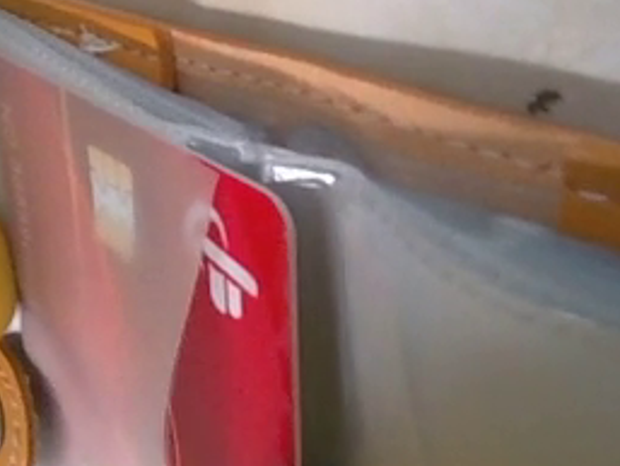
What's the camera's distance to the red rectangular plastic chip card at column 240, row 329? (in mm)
approximately 87mm

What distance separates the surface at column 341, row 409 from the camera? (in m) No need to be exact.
approximately 0.09m

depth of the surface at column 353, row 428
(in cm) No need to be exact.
approximately 9cm

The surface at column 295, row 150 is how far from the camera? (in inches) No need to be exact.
approximately 3in

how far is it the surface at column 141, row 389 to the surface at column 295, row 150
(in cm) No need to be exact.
approximately 4cm

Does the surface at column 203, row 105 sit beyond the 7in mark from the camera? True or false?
false

